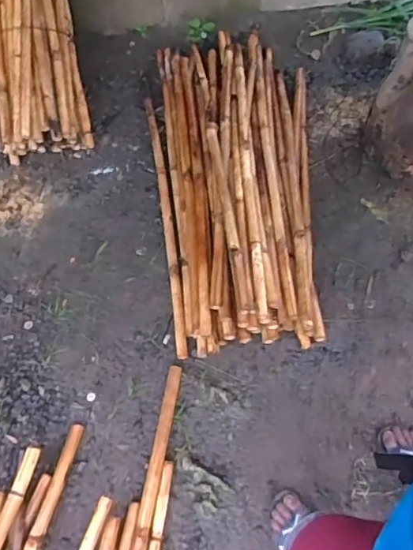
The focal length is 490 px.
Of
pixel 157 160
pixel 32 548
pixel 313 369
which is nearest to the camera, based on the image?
pixel 32 548

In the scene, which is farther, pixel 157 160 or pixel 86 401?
pixel 157 160

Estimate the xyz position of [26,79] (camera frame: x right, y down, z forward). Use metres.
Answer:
(-0.582, -0.635, 1.591)

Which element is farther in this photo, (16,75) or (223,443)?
(16,75)

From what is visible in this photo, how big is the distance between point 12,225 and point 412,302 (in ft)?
4.336

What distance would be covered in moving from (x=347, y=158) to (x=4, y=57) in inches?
47.72

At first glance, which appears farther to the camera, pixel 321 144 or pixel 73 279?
pixel 321 144

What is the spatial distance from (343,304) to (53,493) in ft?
3.045

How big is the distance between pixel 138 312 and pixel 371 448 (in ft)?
2.448

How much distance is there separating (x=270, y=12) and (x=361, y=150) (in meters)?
0.767

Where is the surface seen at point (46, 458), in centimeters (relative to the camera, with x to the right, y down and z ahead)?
(-41.7, 47.6, 135.5)

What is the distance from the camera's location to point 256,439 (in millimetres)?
1360

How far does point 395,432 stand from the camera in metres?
1.292

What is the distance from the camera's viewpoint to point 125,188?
1737 millimetres

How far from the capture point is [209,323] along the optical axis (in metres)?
1.373

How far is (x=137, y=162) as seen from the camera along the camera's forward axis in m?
1.785

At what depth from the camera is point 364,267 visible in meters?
1.529

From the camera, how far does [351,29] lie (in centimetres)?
204.0

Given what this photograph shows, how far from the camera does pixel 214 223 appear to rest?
1478 millimetres

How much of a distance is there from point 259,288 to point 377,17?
1485mm

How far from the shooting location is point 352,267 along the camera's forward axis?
152.3 cm

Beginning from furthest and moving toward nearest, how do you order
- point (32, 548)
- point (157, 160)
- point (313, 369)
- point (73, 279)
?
point (157, 160), point (73, 279), point (313, 369), point (32, 548)

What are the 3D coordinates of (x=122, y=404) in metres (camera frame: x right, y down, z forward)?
(-0.231, 0.358, 1.422)
